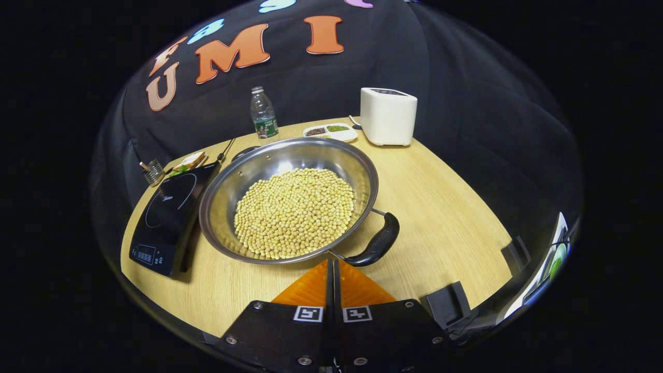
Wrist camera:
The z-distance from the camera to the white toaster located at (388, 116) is 344 mm.
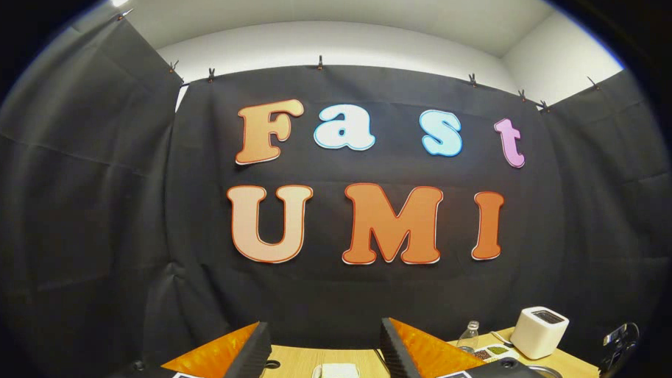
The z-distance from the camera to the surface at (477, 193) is 808 mm.
